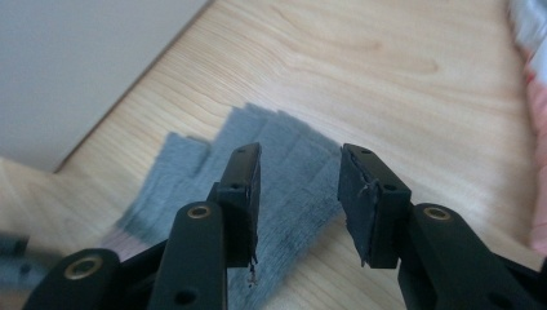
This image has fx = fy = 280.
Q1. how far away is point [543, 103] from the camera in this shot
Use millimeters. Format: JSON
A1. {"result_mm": 148}

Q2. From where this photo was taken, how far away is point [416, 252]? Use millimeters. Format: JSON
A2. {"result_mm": 64}

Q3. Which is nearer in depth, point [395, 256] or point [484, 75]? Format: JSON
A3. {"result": "point [395, 256]"}

